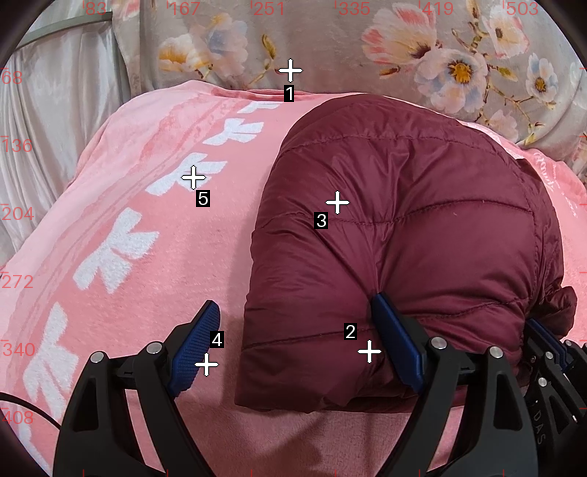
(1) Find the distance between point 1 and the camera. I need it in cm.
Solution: 44.6
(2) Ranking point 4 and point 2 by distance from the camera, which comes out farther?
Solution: point 4
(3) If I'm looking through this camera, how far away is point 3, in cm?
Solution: 11.9
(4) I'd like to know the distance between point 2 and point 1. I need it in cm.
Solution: 58.7
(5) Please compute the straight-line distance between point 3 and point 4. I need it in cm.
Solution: 12.2
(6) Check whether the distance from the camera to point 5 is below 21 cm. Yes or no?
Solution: No
